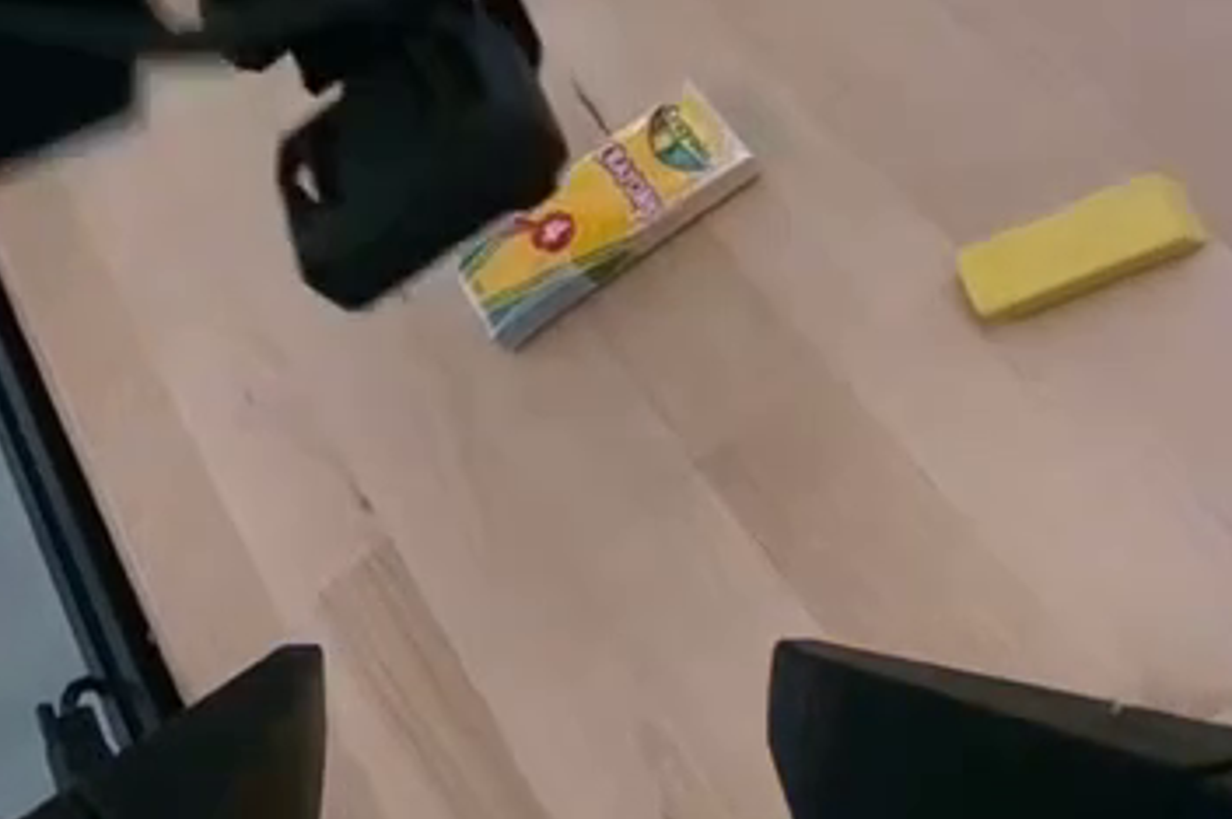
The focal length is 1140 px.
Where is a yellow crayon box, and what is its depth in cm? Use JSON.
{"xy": [663, 169], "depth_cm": 35.0}
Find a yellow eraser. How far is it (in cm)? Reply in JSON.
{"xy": [1125, 229], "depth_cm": 29.1}
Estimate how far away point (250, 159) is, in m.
0.439
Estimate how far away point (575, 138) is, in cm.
37.9
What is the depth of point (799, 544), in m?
0.314
